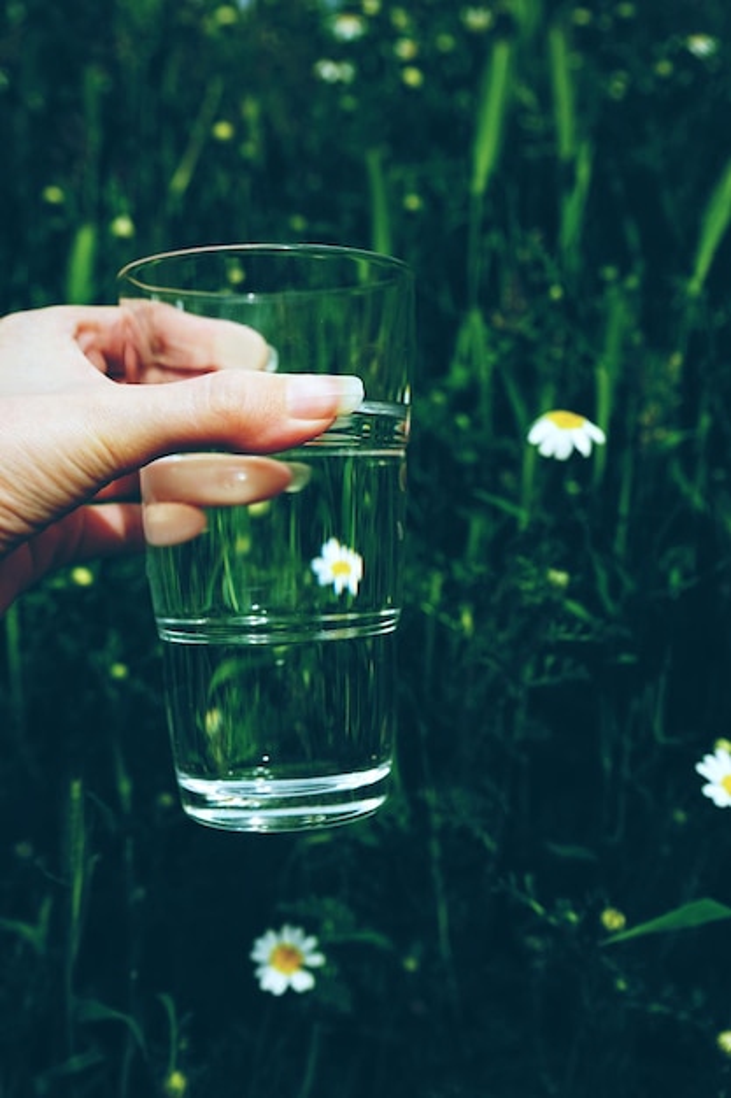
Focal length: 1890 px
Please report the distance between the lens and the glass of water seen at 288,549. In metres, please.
about 0.455 metres
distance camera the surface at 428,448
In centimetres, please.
about 59.9 centimetres
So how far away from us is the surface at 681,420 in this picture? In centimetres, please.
about 61.7 centimetres
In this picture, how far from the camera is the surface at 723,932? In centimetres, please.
about 51.6 centimetres
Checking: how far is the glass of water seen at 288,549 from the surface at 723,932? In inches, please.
about 6.6 inches
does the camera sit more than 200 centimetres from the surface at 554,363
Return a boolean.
false
